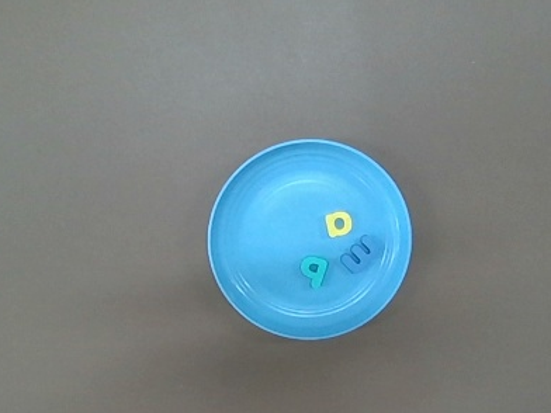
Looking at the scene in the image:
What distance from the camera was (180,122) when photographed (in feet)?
1.762

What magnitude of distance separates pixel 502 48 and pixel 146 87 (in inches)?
13.36

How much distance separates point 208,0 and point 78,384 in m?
0.409

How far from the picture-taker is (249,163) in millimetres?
519

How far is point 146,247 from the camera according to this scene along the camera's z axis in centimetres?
54.9

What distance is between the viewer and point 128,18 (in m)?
0.527

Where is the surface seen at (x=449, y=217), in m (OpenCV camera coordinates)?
(0.174, 0.011, 0.547)

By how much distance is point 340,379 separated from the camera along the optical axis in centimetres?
56.4

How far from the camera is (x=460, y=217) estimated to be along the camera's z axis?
0.547 m

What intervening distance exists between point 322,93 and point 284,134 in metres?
0.053

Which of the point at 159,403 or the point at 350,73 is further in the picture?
the point at 159,403

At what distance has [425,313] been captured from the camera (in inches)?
21.93

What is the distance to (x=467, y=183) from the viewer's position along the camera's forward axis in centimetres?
54.3

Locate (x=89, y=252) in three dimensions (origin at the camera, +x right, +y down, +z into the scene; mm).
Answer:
(-189, 47, 550)

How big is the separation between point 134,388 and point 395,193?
339mm

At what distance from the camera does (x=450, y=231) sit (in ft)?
1.799

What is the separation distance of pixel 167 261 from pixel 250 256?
85mm

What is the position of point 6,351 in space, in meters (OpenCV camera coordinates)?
(-0.285, 0.154, 0.561)

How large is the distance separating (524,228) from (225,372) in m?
0.342
